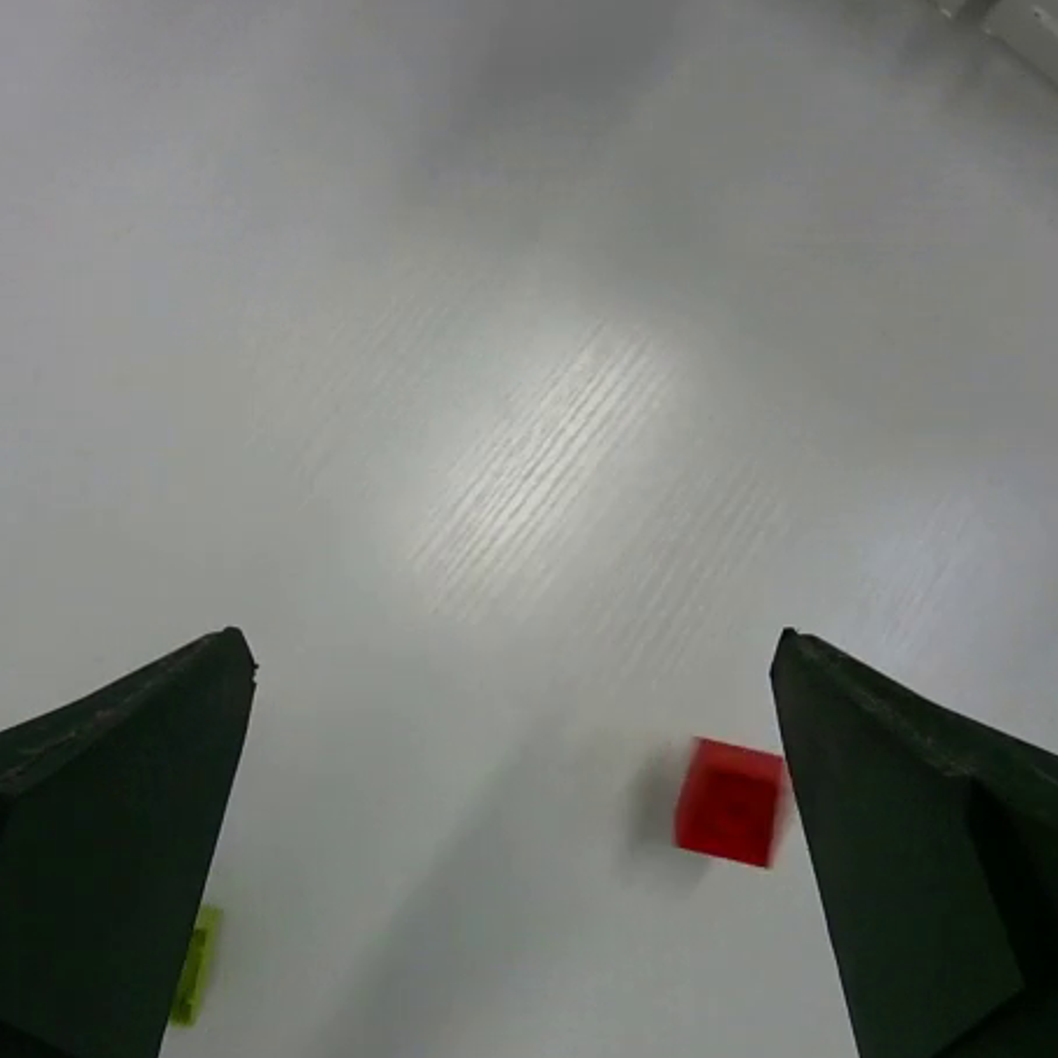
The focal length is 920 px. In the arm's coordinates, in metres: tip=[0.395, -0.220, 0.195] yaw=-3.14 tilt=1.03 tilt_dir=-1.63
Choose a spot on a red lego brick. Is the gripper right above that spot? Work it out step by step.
Red lego brick: pixel (730, 802)
Spot straight below the gripper: (475, 672)
Offset right in the picture ≈ 0.082 m
Offset up in the picture ≈ -0.044 m
Picture right, in the arm's axes = (cos(yaw), sin(yaw)) = (cos(-3.14), sin(-3.14)) = (-1.000, -0.002)
Picture up, in the arm's axes = (-sin(yaw), cos(yaw)) = (0.002, -1.000)
Move = offset right · picture right + offset up · picture up = 0.082 · (-1.000, -0.002) + (-0.044) · (0.002, -1.000) = (-0.082, 0.044) m
Target = tip + move = (0.395, -0.220) + (-0.082, 0.044) = (0.313, -0.176) m
Length of the move = √((-0.082)² + 0.044²) = 0.093 m
Lined up (within 0.02 m)? 0.093 ≥ 0.02, so no
